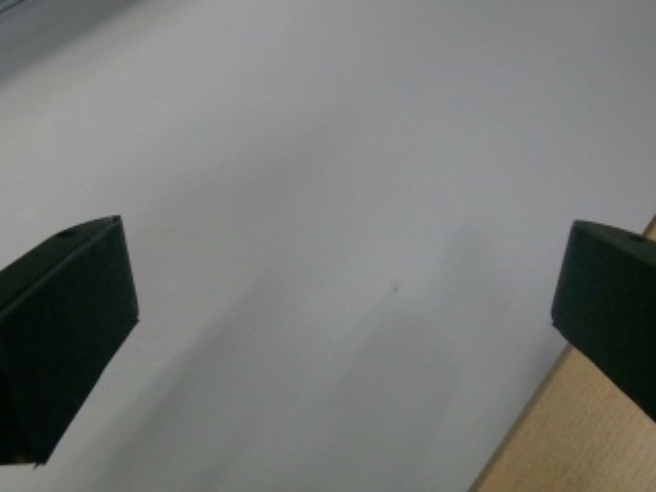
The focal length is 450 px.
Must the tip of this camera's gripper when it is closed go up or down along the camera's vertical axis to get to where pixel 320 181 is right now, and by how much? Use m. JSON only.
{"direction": "up", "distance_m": 0.023}

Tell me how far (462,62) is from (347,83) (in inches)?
1.83

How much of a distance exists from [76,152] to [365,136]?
101 mm

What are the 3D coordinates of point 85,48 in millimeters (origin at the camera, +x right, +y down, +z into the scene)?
(-99, -81, 177)

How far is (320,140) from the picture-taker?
6.11 inches

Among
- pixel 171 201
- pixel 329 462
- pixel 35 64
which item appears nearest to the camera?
pixel 329 462

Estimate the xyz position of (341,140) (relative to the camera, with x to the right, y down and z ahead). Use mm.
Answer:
(4, -37, 155)

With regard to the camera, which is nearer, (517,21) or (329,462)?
(329,462)

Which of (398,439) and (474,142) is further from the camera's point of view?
(474,142)

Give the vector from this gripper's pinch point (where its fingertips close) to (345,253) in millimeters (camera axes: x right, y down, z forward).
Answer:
(-1, 0, 23)

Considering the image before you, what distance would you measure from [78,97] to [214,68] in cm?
5.2

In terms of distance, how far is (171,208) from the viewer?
0.142 m

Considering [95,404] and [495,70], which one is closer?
[95,404]

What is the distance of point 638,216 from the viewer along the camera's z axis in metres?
0.143

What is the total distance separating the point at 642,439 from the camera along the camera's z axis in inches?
4.67

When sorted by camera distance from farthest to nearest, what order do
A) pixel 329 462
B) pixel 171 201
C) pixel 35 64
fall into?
1. pixel 35 64
2. pixel 171 201
3. pixel 329 462

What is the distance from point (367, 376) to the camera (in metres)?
0.117

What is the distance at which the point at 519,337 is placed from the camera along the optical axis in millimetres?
123

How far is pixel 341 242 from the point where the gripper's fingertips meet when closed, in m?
0.025

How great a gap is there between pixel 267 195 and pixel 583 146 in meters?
0.110

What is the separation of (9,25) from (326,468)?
0.700ft

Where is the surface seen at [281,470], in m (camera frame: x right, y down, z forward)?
(-0.011, 0.054, 0.106)

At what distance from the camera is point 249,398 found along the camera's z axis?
11.4 centimetres

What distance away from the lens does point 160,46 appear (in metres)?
0.178

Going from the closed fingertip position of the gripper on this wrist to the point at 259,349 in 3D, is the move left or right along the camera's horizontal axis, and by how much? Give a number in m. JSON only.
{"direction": "left", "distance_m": 0.025}

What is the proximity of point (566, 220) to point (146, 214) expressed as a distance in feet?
0.436

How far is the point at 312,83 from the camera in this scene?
16.8 cm
